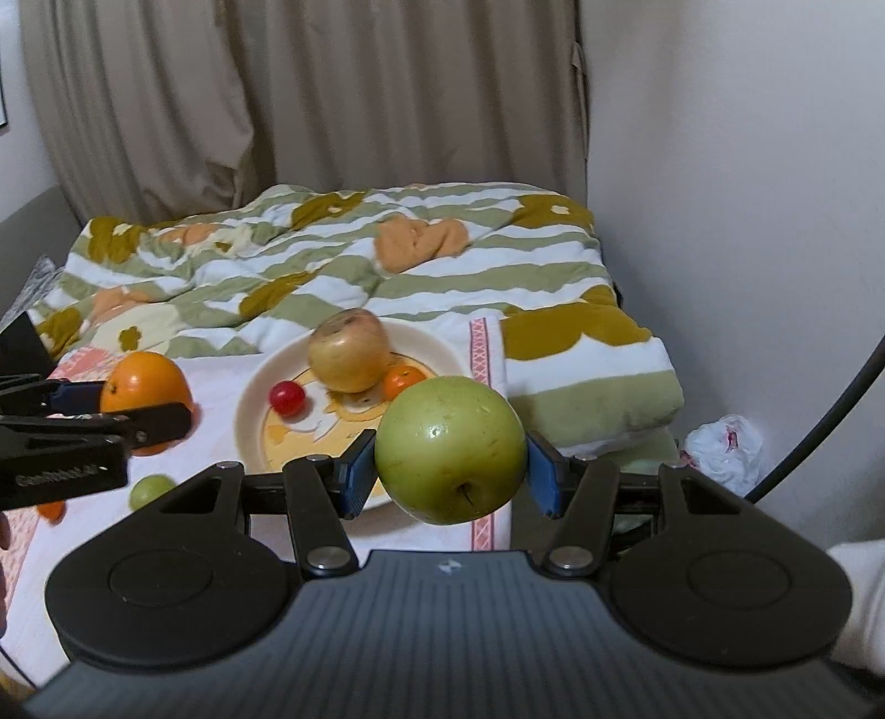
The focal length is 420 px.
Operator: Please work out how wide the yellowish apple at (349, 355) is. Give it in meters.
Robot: 0.068
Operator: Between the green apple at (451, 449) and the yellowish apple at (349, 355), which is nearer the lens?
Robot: green apple
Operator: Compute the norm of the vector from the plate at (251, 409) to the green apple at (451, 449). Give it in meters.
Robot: 0.270
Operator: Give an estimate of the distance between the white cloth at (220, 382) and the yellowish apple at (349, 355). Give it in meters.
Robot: 0.178
